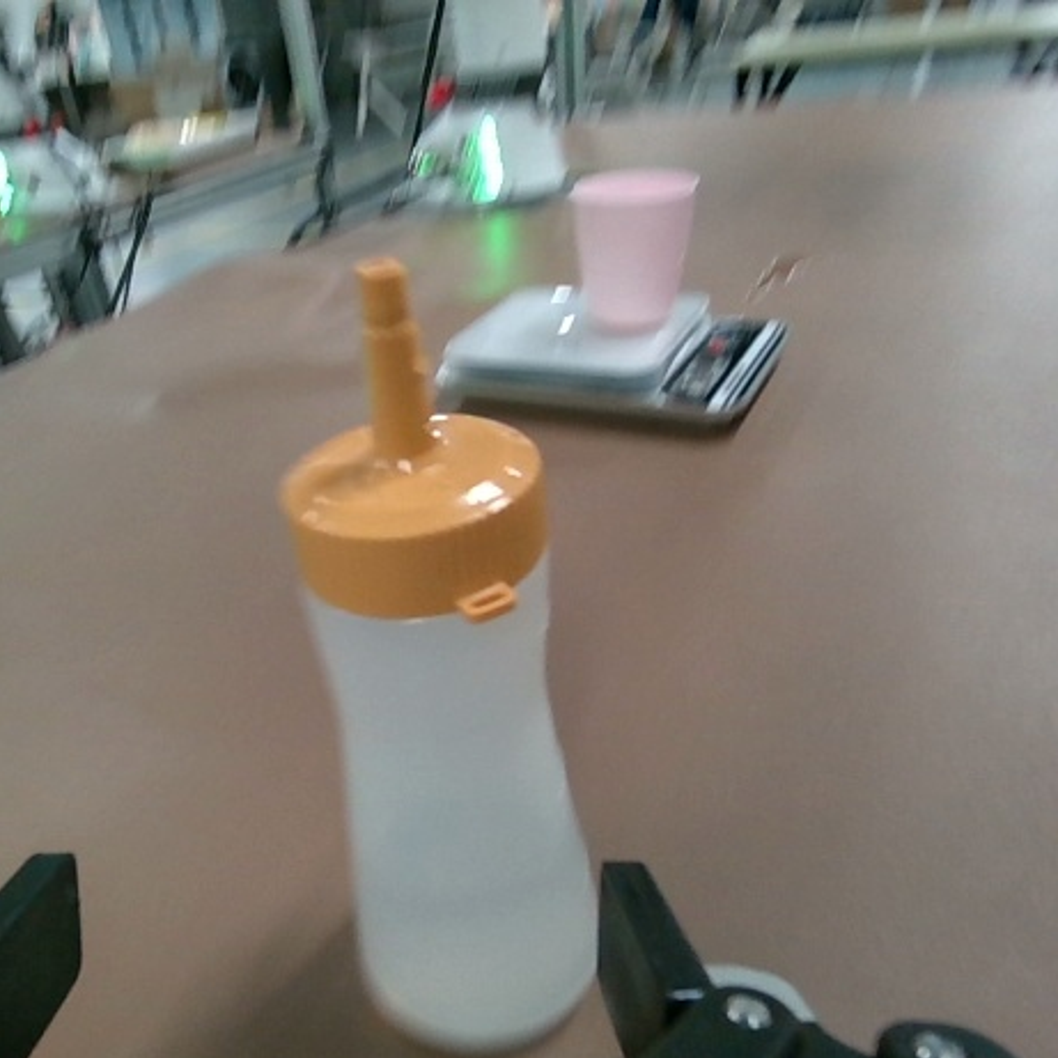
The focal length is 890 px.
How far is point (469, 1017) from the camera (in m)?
0.231
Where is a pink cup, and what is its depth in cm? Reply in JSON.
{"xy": [632, 212], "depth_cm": 51.9}
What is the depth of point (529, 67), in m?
1.047
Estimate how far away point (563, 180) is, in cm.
113.6
